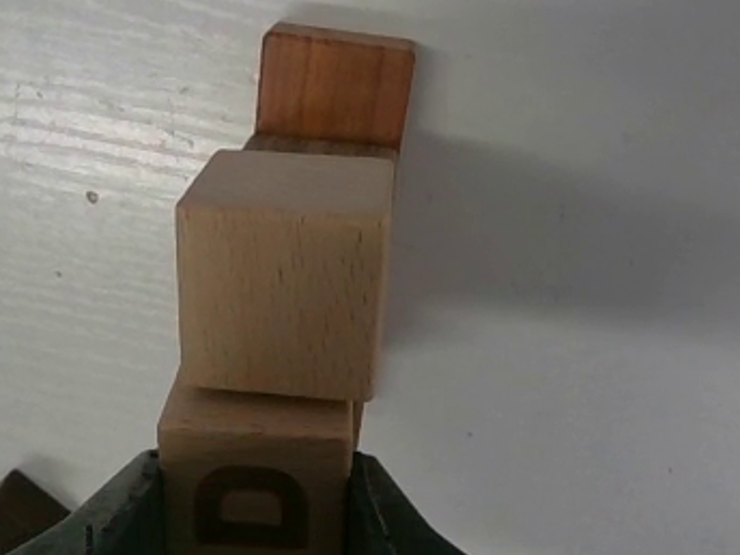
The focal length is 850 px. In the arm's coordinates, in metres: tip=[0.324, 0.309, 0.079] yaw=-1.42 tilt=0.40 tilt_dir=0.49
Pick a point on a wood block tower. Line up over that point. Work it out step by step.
Wood block tower: pixel (282, 222)
Going straight down, the gripper lands at: (257, 472)
Error right in the image ≈ 0.007 m
Error up in the image ≈ 0.050 m
Image right, in the arm's axes = (cos(yaw), sin(yaw)) = (cos(-1.42), sin(-1.42)) = (0.150, -0.989)
Image up, in the arm's axes = (-sin(yaw), cos(yaw)) = (0.989, 0.150)
Move = error right · image right + error up · image up = 0.007 · (0.150, -0.989) + 0.050 · (0.989, 0.150) = (0.051, 0.001) m
Target = tip + move = (0.324, 0.309) + (0.051, 0.001) = (0.375, 0.310) m
Distance to move = √(0.051² + 0.001²) = 0.051 m
Lined up already (within 0.02 m)? 0.051 ≥ 0.02, so no
